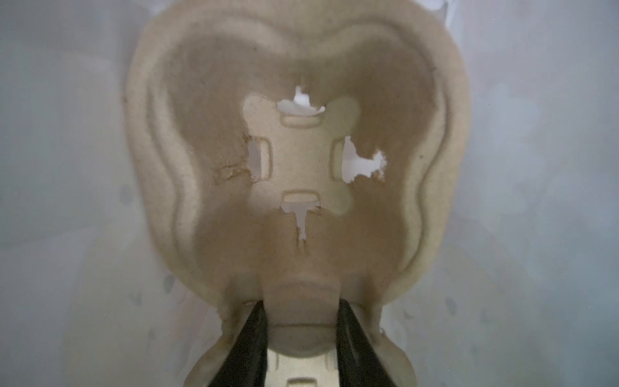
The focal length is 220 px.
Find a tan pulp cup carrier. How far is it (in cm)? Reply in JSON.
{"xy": [224, 58], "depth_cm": 6.9}
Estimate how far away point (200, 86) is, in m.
0.07
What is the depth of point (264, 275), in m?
0.09
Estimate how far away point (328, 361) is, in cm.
8.9
